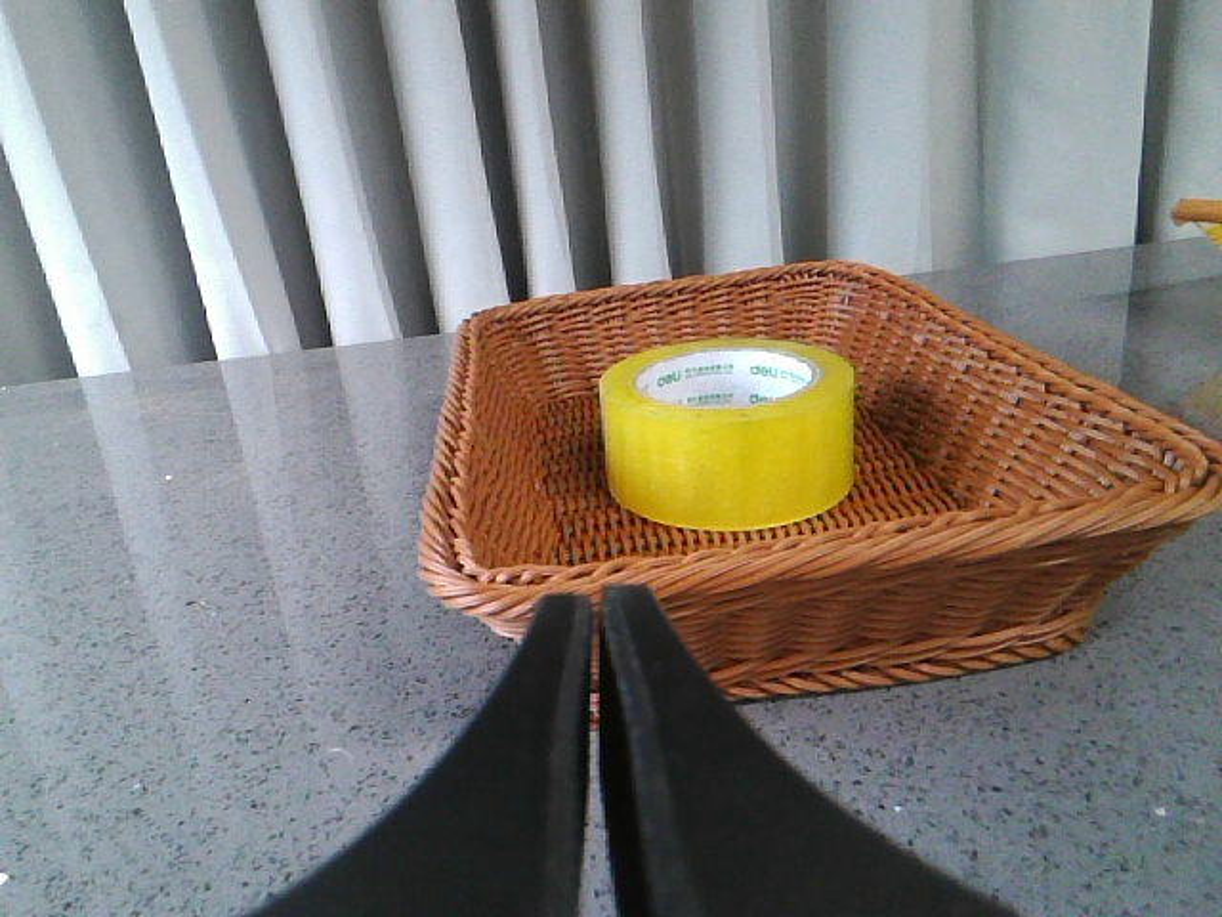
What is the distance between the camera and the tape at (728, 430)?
35.7 cm
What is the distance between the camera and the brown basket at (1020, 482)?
35.2 cm
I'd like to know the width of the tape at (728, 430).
10.2 cm
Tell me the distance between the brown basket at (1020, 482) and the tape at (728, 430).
11.0 cm
